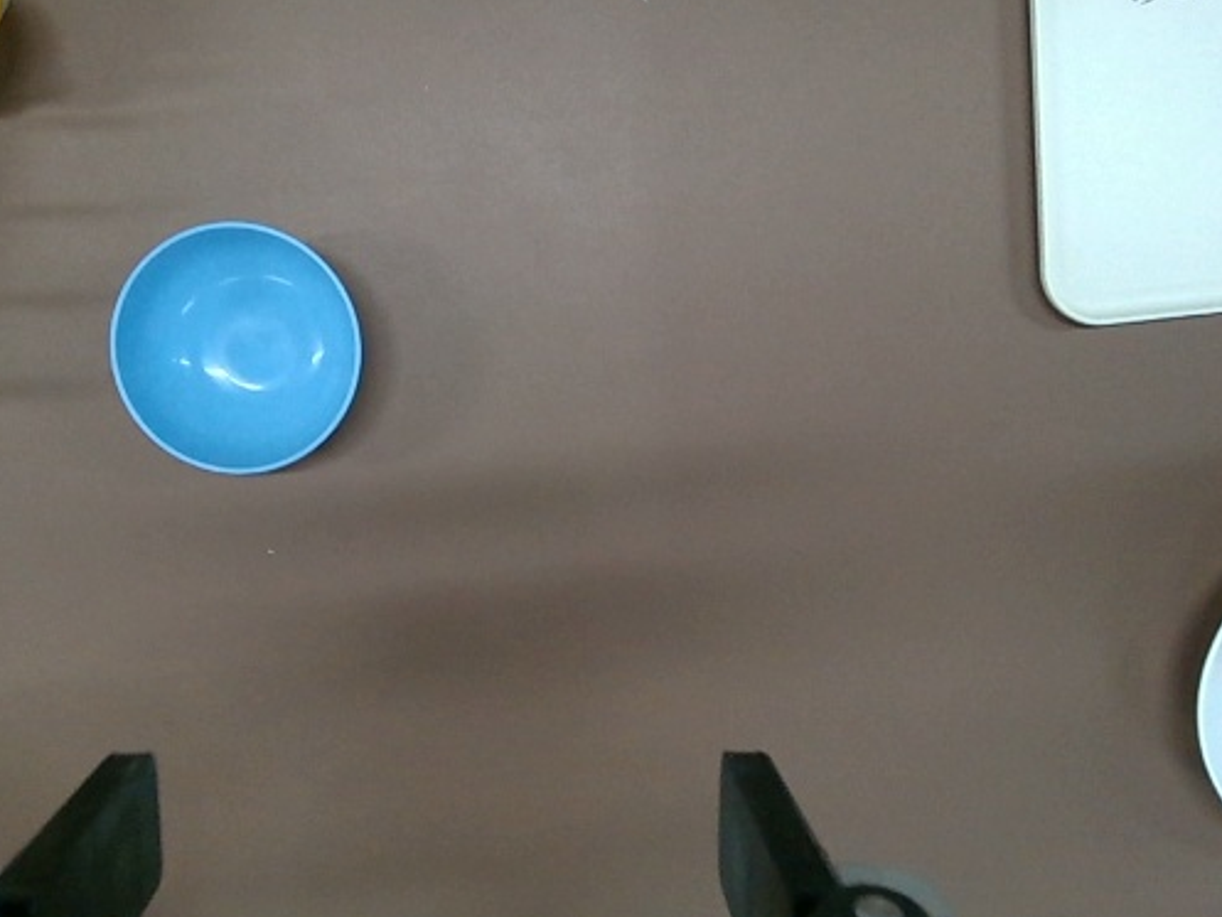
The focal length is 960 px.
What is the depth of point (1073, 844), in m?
0.591
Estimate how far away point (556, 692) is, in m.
0.579
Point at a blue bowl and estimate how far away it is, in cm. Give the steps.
Pixel: (234, 328)
Edge pixels: (236, 222), (236, 473)
Size in the image = 473 - 222 = 251 px
Real size ≈ 13.5 cm
Depth = focal length · real size / size in the image = 960 · 13.5 / 251 = 51.6 cm
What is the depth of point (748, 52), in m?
0.536
